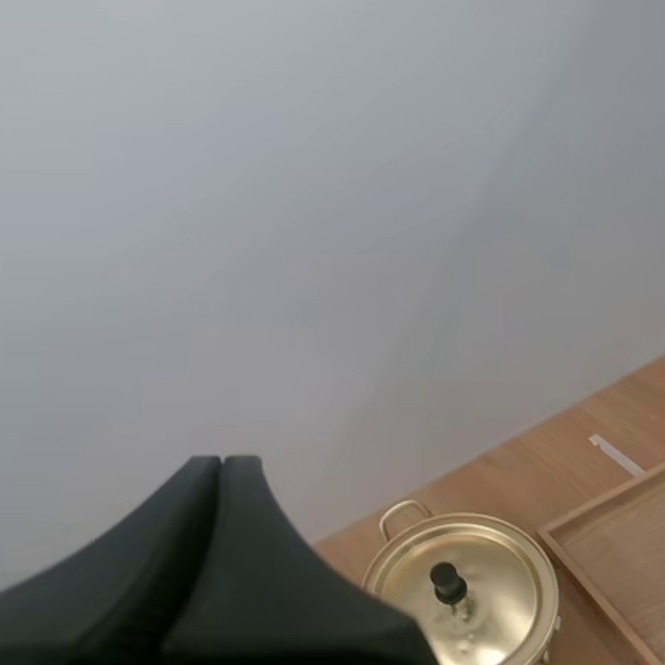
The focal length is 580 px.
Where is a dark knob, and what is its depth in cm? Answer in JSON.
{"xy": [450, 585], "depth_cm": 47.0}
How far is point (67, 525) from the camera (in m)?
0.607
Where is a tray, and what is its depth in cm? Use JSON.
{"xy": [661, 551], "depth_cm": 50.5}
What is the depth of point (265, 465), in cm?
63.7
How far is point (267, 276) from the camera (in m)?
0.541
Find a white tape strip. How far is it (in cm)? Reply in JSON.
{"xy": [599, 440], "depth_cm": 64.2}
